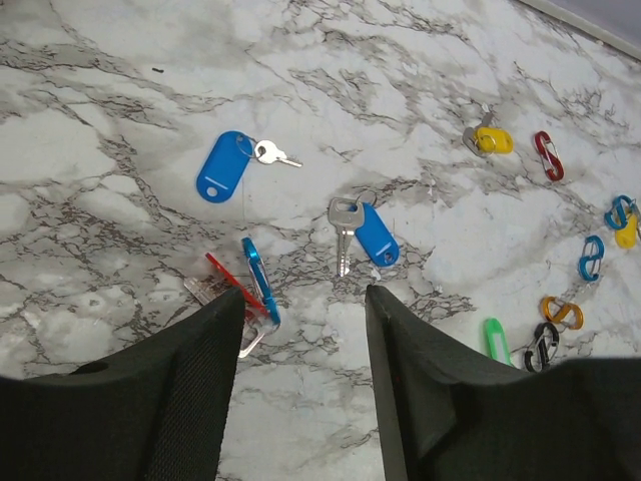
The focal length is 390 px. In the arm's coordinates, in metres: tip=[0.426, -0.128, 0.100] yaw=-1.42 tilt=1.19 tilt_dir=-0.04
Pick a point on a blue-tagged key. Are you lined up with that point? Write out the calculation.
Blue-tagged key: at (218, 177)
Spot straight below the gripper: (247, 316)
Offset right in the picture ≈ -0.021 m
Offset up in the picture ≈ 0.079 m
Picture right, in the arm's axes = (cos(yaw), sin(yaw)) = (cos(-1.42), sin(-1.42)) = (0.150, -0.989)
Picture up, in the arm's axes = (-sin(yaw), cos(yaw)) = (0.989, 0.150)
Move = offset right * picture right + offset up * picture up = -0.021 * (0.150, -0.989) + 0.079 * (0.989, 0.150) = (0.075, 0.033) m
Target = tip + move = (0.426, -0.128) + (0.075, 0.033) = (0.501, -0.095) m
Distance to move = sqrt(0.075^2 + 0.033^2) = 0.082 m
Lined up (within 0.02 m)? 0.082 >= 0.02, so no
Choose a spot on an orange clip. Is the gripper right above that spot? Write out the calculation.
Orange clip: at (568, 308)
Spot straight below the gripper: (247, 316)
Offset right in the picture ≈ 0.285 m
Offset up in the picture ≈ 0.015 m
Picture right, in the arm's axes = (cos(yaw), sin(yaw)) = (cos(-1.42), sin(-1.42)) = (0.150, -0.989)
Picture up, in the arm's axes = (-sin(yaw), cos(yaw)) = (0.989, 0.150)
Move = offset right * picture right + offset up * picture up = 0.285 * (0.150, -0.989) + 0.015 * (0.989, 0.150) = (0.058, -0.280) m
Target = tip + move = (0.426, -0.128) + (0.058, -0.280) = (0.484, -0.408) m
Distance to move = sqrt(0.058^2 + (-0.280)^2) = 0.286 m
Lined up (within 0.02 m)? 0.286 >= 0.02, so no
